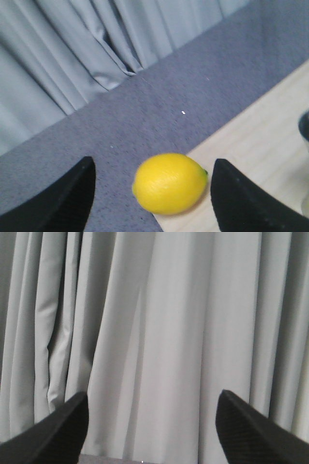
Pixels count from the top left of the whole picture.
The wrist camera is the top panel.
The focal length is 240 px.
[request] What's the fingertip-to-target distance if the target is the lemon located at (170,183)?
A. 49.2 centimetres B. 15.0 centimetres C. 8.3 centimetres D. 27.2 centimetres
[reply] B
